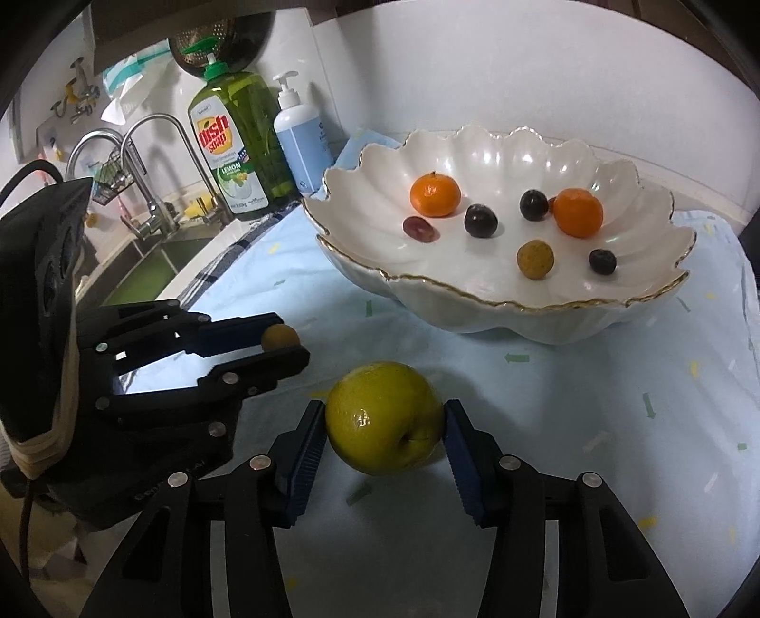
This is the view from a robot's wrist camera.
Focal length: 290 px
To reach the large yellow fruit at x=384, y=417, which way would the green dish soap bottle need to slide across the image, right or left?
Right
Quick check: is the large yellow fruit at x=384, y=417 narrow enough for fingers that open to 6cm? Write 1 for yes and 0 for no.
1
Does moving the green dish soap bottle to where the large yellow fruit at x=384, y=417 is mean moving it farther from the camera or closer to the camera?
Closer
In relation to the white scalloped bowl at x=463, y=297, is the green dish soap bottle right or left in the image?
Left
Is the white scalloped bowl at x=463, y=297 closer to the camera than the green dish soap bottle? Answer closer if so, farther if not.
Closer
